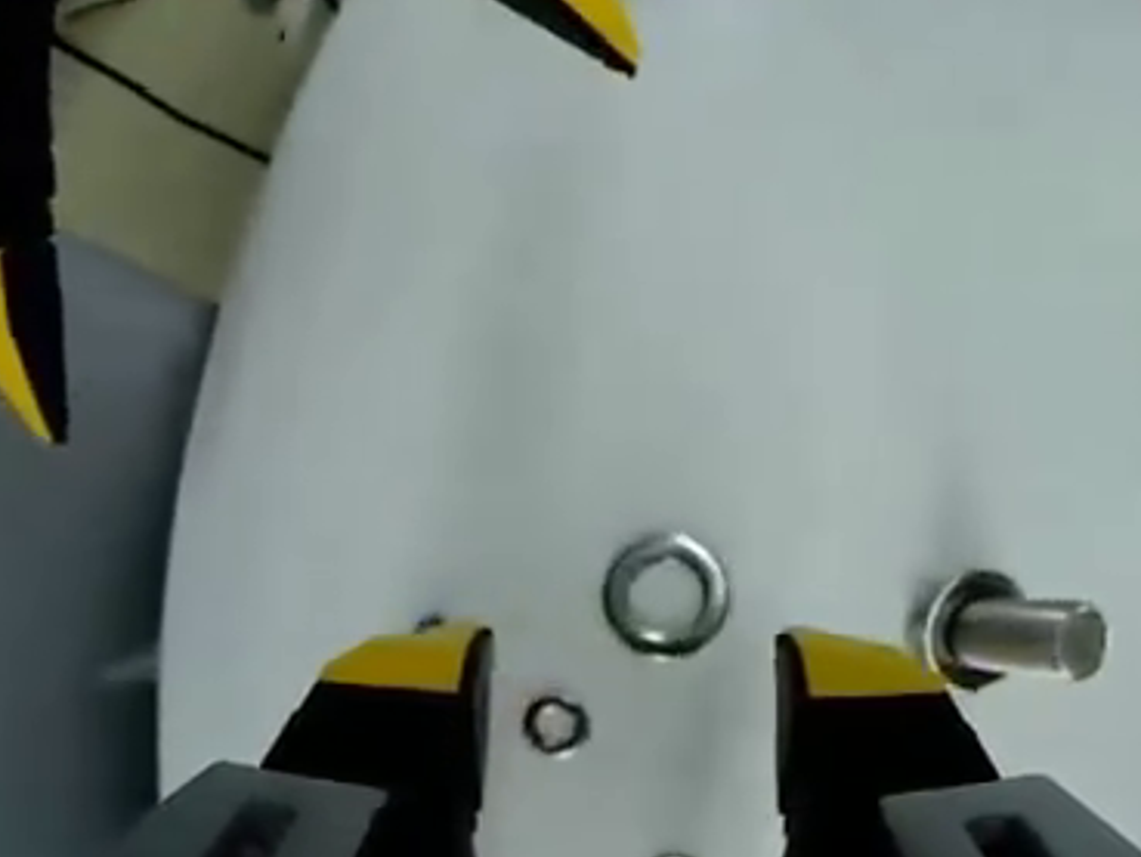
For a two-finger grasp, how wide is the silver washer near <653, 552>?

~3.6 cm

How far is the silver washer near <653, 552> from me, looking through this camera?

~18.3 cm

